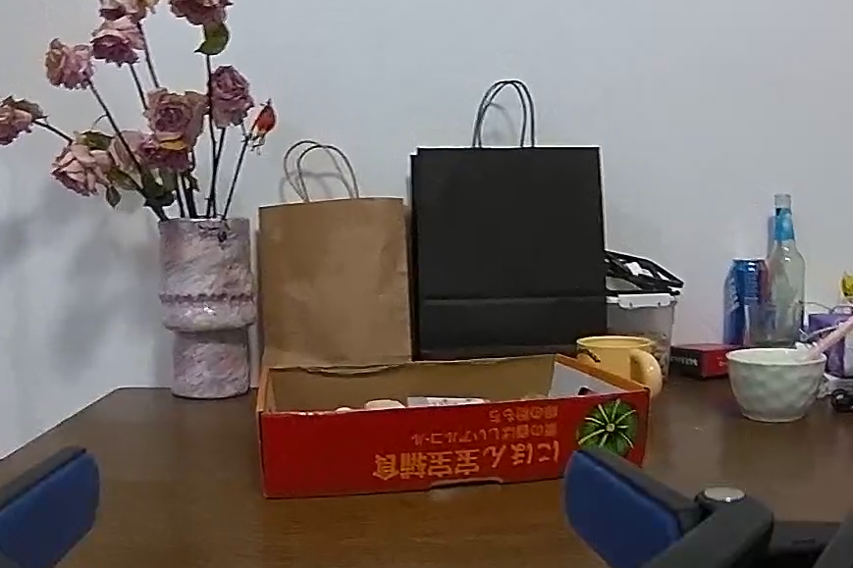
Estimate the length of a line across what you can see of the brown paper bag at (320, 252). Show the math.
Actual span ~ 20.4 cm
Edge pixels: (258, 255), (406, 250)
Span in pixels = sqrt((406 - 258)**2 + (255 - 250)**2) = 148 px
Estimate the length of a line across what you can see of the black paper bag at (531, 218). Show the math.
Actual span ~ 25.3 cm
Edge pixels: (410, 223), (601, 216)
Span in pixels = sqrt((601 - 410)**2 + (223 - 216)**2) = 191 px
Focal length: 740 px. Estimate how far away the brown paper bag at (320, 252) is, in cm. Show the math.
Depth = focal length * actual span / span in pixels = 740 * 20.4 / 148 = 102.0 cm
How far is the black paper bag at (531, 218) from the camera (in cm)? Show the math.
Depth = focal length * actual span / span in pixels = 740 * 25.3 / 191 = 98.0 cm
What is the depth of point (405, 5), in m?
1.023
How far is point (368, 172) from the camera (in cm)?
103.3
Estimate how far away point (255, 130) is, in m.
0.836
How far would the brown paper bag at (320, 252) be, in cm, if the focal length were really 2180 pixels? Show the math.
Depth = focal length * actual span / span in pixels = 2180 * 20.4 / 148 = 300.5 cm
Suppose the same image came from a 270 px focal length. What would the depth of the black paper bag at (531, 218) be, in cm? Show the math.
Depth = focal length * actual span / span in pixels = 270 * 25.3 / 191 = 35.8 cm
